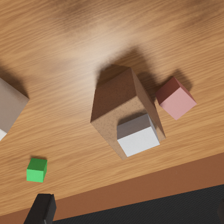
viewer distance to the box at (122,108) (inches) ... 8.8
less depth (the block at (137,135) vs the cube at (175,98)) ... block
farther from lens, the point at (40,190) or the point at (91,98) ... point at (40,190)
